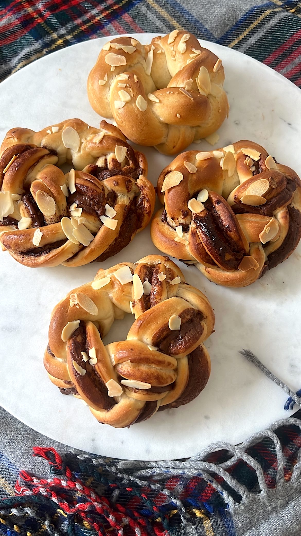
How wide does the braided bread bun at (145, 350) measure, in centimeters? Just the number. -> 11.0
